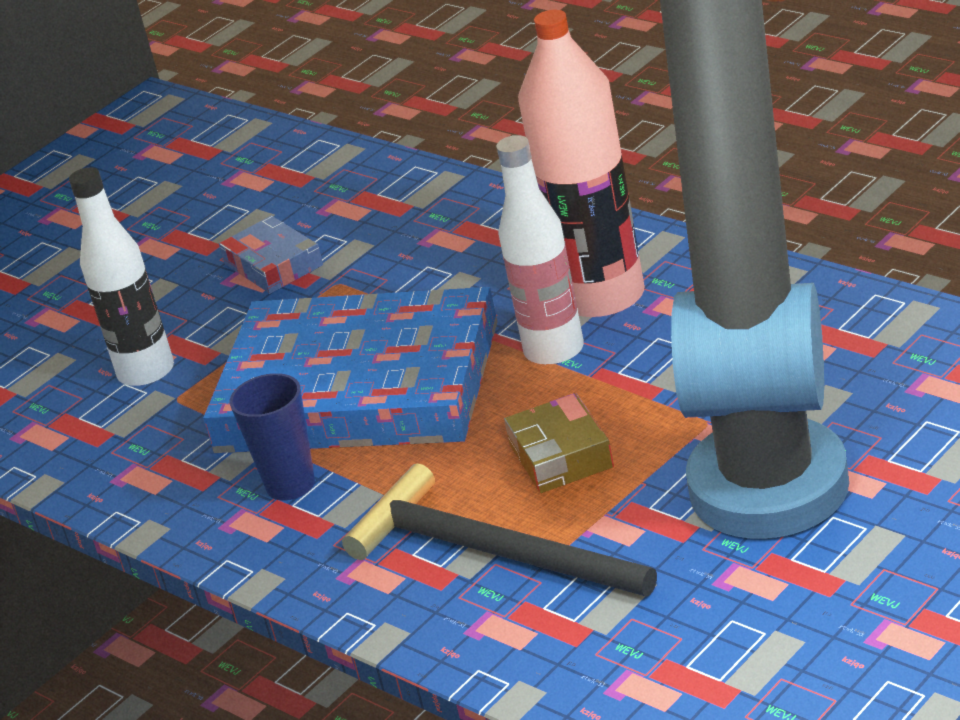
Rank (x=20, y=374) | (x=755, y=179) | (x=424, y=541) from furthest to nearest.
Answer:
(x=20, y=374)
(x=424, y=541)
(x=755, y=179)

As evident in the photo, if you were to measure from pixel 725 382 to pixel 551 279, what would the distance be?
339mm

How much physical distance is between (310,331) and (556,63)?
1.207 ft

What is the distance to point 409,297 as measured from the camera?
8.055 feet

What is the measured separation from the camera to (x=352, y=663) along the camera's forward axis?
6.892ft

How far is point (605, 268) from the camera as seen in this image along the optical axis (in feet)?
7.924

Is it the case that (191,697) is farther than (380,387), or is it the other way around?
(191,697)

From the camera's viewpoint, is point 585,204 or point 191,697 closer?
point 585,204

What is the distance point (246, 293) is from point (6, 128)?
0.483m

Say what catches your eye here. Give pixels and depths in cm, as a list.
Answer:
- bottle (581, 168): 235.0 cm

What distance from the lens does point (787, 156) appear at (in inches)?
154.56

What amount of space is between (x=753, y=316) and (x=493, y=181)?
71.6 centimetres

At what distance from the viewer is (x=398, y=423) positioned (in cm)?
231.4

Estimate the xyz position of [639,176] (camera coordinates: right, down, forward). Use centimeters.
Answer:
(25.6, -29.4, 395.9)

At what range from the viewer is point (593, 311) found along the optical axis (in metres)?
2.443

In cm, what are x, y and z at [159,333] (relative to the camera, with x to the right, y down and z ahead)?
(-32.2, -2.7, 248.3)

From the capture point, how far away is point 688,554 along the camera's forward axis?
6.960 feet

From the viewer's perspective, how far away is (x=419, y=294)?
96.71 inches
